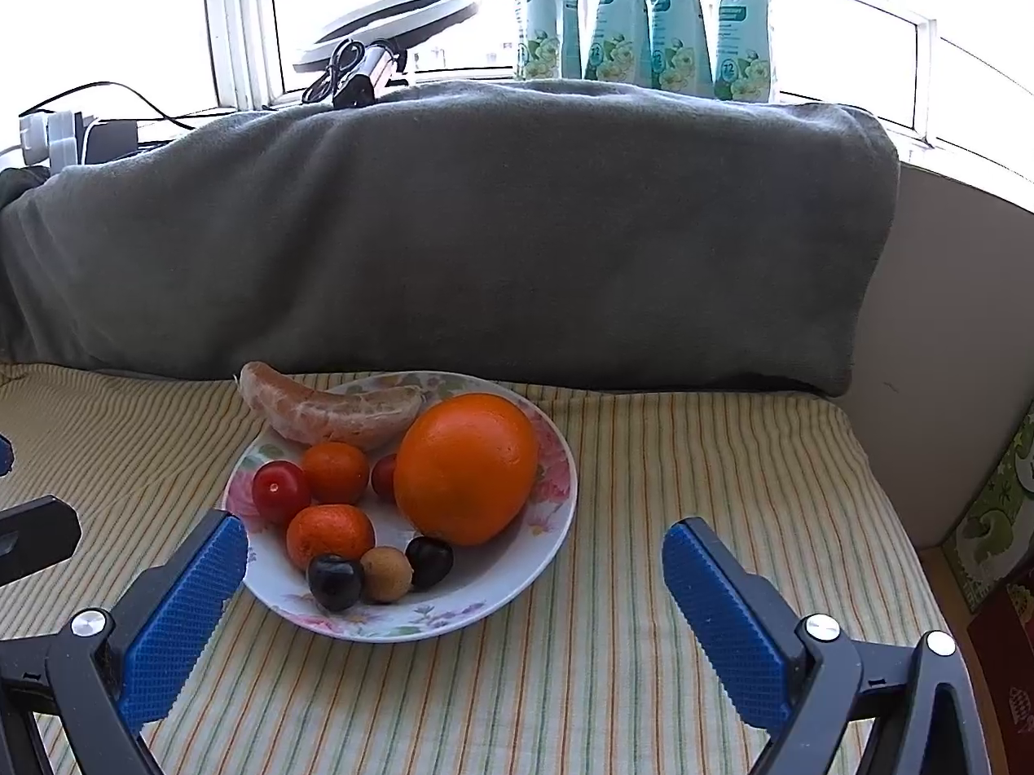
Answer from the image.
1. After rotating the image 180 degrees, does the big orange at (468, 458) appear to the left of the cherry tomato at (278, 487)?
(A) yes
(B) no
A
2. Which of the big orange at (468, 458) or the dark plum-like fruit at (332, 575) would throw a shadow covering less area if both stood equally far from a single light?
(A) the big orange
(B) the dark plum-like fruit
B
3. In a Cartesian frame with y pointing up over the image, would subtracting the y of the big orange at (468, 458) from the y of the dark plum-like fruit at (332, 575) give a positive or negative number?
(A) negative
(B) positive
A
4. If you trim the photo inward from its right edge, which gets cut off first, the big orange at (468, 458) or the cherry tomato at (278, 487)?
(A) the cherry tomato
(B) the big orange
B
